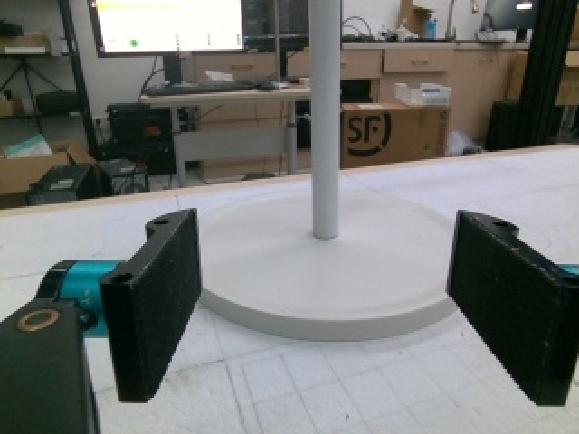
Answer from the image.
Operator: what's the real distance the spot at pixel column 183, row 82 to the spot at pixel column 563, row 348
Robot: Around 73.5 inches
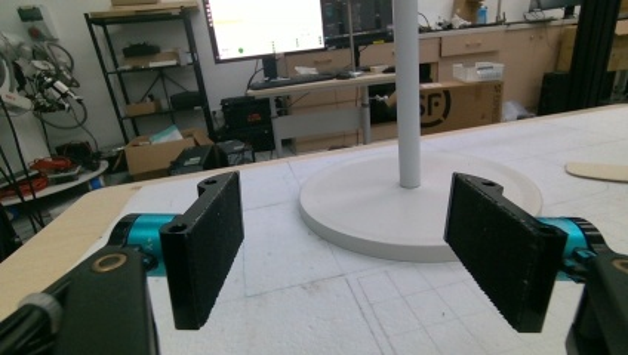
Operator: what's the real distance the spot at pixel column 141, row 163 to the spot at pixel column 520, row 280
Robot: Around 98.6 inches
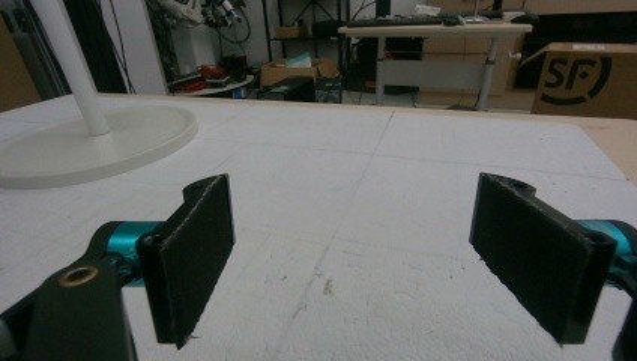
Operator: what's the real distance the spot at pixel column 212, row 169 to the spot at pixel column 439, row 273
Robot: Around 8.3 inches
